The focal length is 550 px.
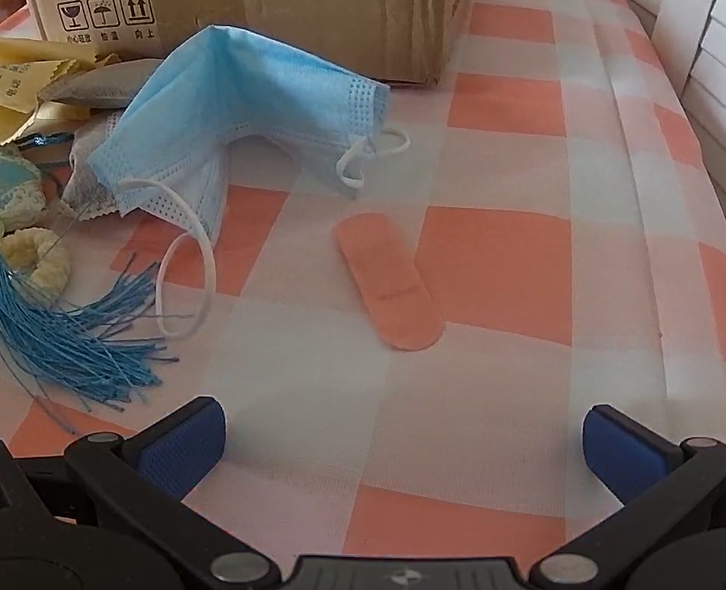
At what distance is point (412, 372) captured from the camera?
164 mm

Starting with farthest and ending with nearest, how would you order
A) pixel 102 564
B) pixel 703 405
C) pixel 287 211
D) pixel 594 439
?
pixel 287 211
pixel 703 405
pixel 594 439
pixel 102 564

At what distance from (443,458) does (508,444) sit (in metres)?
0.02

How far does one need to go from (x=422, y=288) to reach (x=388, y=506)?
0.08 m

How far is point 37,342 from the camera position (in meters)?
0.16

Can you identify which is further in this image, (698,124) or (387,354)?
(698,124)

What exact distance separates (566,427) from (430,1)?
190 millimetres

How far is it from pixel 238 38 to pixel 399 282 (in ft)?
0.39

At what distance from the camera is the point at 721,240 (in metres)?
0.20

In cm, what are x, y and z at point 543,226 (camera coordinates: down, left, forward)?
(-2.5, -6.8, 20.1)

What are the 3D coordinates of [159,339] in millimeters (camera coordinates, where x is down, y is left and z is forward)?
(15, 68, 177)

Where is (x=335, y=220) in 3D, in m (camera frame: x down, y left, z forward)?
(-0.028, 0.011, 0.209)

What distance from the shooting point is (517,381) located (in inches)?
6.28

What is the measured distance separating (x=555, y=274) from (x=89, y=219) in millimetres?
187

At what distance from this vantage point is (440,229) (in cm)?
20.3

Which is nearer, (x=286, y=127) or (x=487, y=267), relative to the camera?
(x=487, y=267)

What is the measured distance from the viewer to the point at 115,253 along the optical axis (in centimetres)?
20.2

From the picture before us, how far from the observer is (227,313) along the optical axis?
0.603ft

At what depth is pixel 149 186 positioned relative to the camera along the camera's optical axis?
0.17 metres

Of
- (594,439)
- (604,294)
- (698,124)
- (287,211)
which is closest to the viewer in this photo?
(594,439)

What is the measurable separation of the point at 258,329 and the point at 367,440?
0.05 metres

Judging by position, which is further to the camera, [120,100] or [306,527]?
[120,100]

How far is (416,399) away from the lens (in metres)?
0.16
